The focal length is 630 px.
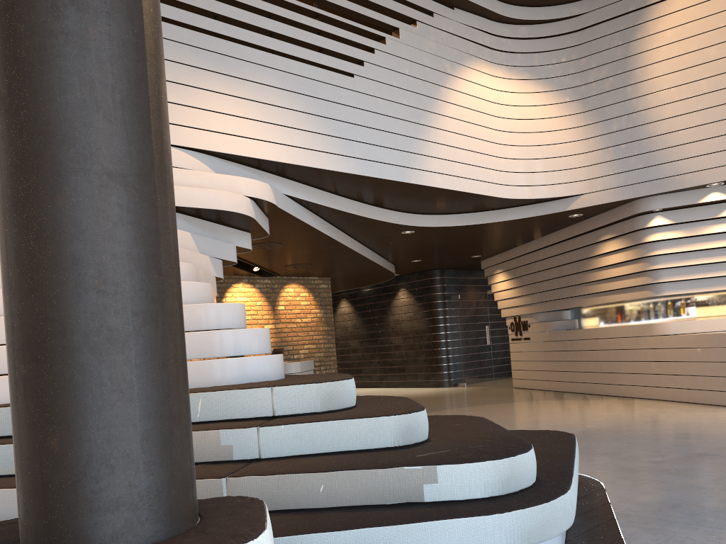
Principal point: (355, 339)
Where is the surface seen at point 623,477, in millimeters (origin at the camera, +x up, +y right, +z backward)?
(-986, 1910, -4458)

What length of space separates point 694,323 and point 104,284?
29.0 feet

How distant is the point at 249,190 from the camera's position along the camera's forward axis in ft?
18.7

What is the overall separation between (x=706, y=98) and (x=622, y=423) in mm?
4030

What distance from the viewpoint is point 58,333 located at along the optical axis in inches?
49.0

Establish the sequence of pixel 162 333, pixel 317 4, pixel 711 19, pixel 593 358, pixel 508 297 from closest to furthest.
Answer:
pixel 162 333 < pixel 317 4 < pixel 711 19 < pixel 593 358 < pixel 508 297

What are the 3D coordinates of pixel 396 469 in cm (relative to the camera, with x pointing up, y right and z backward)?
(-57, 18, -273)

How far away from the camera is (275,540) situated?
2445mm

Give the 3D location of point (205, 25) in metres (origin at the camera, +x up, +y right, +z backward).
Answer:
(2.76, -1.32, -5.48)

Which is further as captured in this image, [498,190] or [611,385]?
[611,385]

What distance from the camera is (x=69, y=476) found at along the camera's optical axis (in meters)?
1.24

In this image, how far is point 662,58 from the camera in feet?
25.4

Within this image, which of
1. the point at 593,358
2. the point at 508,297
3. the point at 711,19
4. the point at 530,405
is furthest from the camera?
the point at 508,297

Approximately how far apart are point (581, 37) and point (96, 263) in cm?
875

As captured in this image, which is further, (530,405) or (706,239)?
(530,405)

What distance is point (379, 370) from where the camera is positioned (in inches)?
617

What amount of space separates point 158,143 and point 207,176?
423 cm

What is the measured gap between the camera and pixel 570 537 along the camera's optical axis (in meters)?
3.29

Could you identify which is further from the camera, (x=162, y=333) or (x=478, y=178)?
(x=478, y=178)

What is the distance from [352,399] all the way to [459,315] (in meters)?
10.9

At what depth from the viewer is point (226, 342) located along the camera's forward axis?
3.91 m

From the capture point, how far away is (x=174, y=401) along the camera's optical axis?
1.37m

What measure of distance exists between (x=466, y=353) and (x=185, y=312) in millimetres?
10718
